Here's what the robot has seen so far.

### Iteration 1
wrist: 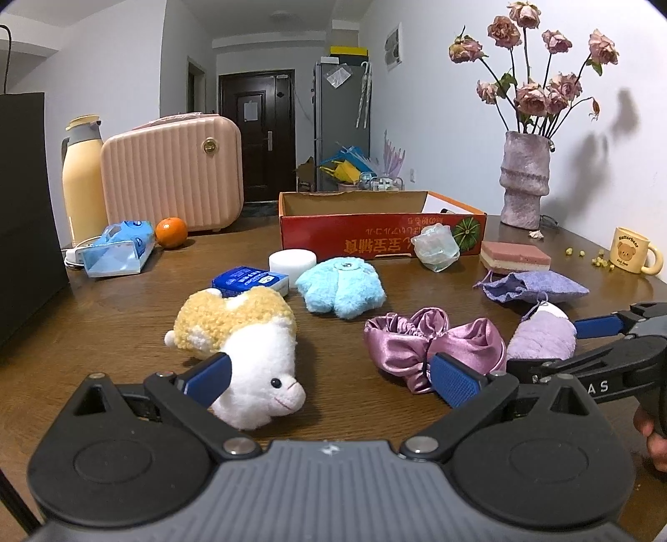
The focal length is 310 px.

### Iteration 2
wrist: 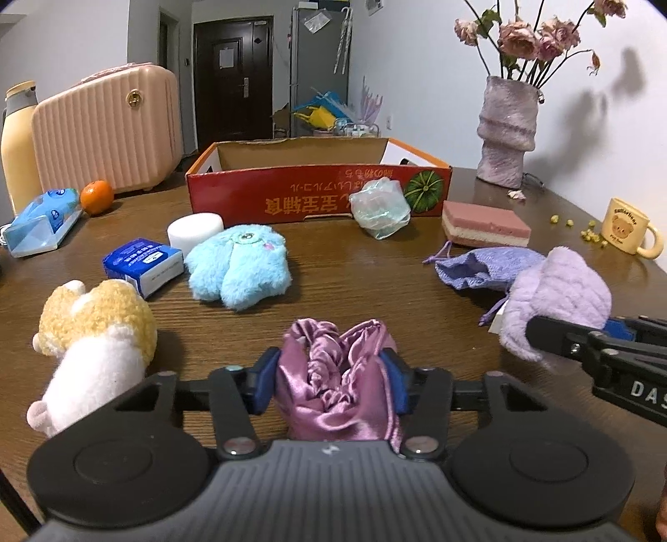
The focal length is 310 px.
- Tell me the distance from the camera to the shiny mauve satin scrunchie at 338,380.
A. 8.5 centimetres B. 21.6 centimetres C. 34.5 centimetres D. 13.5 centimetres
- D
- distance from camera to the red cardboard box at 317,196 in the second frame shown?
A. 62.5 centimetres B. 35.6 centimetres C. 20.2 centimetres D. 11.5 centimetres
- B
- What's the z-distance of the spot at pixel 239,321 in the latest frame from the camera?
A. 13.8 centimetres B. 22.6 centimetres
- B
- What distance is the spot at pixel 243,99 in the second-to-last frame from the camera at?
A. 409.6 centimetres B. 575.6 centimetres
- A
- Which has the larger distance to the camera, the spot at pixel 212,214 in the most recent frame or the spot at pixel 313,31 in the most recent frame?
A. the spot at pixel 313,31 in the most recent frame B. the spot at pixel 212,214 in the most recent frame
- A
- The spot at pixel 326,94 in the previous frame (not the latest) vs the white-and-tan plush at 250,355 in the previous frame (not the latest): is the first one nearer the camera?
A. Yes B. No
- B
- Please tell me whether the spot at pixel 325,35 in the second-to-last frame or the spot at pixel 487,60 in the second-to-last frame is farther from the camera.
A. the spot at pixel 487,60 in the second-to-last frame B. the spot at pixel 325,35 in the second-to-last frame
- B
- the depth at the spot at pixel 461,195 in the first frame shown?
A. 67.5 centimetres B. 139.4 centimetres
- B
